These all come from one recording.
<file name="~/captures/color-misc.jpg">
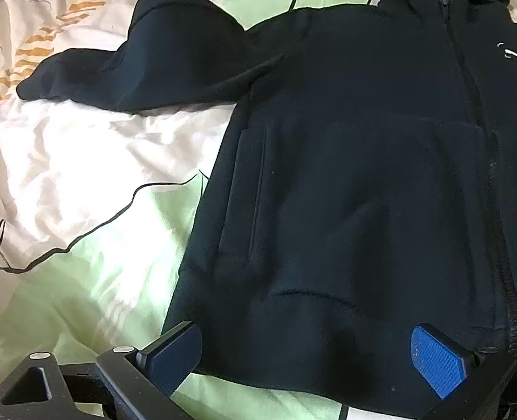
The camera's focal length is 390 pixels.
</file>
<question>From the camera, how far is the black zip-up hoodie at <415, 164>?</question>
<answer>0.264 metres</answer>
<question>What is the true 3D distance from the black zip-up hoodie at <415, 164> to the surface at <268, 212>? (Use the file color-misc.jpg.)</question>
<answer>0.113 metres</answer>
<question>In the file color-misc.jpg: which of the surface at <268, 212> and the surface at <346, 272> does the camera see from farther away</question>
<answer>the surface at <268, 212></answer>
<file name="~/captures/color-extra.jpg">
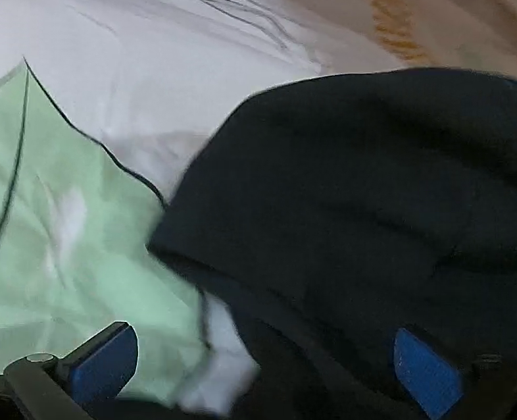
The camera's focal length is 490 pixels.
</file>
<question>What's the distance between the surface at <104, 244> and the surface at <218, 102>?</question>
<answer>0.147 metres</answer>
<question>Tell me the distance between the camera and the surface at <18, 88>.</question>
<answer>0.257 metres</answer>
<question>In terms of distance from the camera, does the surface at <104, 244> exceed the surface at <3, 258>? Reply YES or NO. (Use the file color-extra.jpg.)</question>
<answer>YES</answer>
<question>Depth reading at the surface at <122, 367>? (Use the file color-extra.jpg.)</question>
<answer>0.123 metres</answer>
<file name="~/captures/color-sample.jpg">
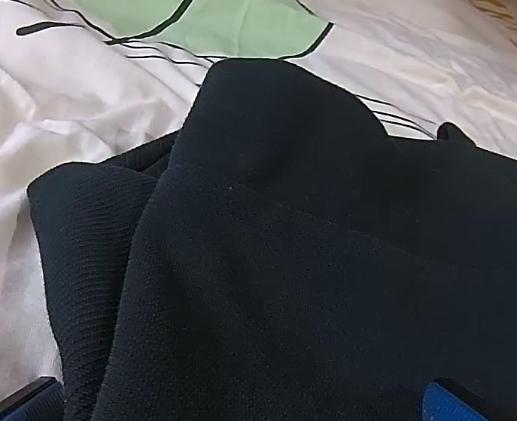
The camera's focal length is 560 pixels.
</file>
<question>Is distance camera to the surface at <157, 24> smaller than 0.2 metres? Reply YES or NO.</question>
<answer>NO</answer>
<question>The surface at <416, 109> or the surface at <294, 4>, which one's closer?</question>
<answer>the surface at <416, 109></answer>
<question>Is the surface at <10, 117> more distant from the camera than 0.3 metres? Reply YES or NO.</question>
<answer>NO</answer>
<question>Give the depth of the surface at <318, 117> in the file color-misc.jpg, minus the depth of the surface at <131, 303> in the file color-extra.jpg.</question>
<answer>0.113 metres</answer>
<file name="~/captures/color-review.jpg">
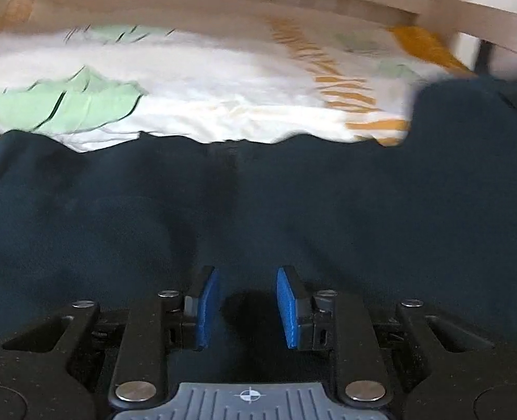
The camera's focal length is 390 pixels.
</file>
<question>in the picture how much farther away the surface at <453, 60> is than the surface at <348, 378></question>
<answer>0.919 metres</answer>
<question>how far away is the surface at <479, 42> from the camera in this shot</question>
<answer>0.976 metres</answer>
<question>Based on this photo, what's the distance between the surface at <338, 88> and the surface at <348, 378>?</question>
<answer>0.604 metres</answer>
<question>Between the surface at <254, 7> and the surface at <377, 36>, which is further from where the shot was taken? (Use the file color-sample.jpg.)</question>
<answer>the surface at <377, 36></answer>
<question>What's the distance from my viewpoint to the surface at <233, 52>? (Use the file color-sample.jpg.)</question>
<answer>0.347 metres</answer>
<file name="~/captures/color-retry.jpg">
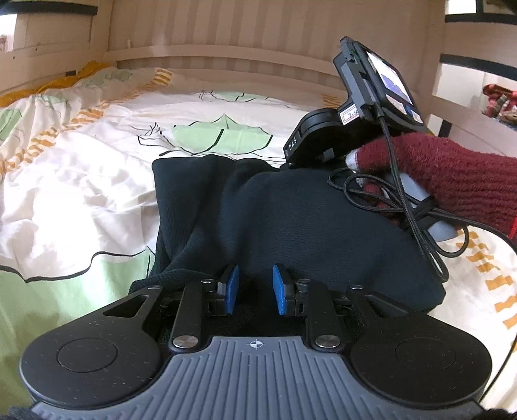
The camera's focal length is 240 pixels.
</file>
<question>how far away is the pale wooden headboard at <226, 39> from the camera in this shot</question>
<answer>0.996 metres</answer>
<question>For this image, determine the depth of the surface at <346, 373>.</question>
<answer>0.047 metres</answer>
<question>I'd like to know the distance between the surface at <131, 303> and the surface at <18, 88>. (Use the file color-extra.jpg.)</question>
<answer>0.152 metres</answer>
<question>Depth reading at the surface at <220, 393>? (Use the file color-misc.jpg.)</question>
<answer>0.188 metres</answer>
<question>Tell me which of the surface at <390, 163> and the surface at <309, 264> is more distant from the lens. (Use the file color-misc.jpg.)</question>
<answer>the surface at <390, 163></answer>
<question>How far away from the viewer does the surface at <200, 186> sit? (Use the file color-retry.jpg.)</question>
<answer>0.176 metres</answer>
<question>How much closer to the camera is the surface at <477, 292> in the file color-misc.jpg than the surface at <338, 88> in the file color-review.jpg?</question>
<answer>0.416 metres</answer>
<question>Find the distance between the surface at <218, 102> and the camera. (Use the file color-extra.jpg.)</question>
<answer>0.331 metres</answer>
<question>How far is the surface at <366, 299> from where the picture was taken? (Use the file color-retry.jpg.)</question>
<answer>0.083 metres</answer>
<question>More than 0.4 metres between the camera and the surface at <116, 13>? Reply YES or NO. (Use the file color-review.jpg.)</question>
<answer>YES</answer>
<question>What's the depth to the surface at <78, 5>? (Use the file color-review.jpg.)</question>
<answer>1.001 metres</answer>
